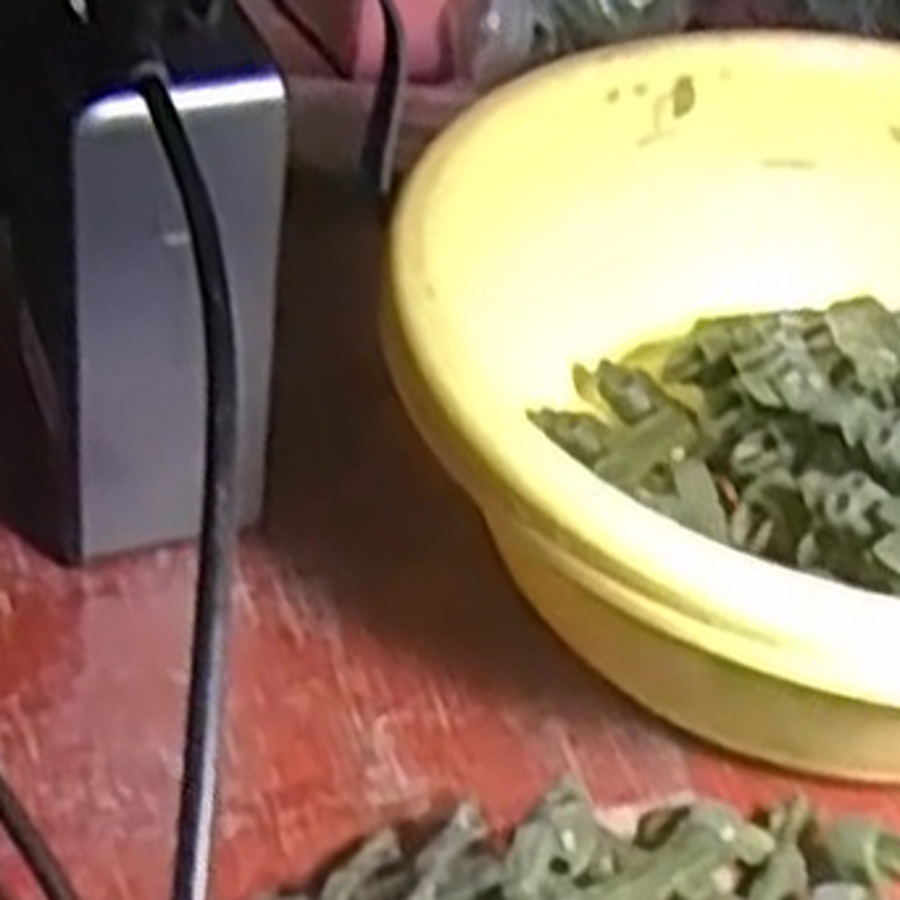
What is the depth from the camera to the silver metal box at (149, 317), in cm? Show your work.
Edge pixels: (134, 91), (134, 553)
Actual size across the line of sight ≈ 10.2 cm
Size in pixels = 553 - 91 = 462 px
Focal length ≈ 1960 px
Distance = focal length × actual size / size in pixels = 1960 × 10.2 / 462 = 43.3 cm
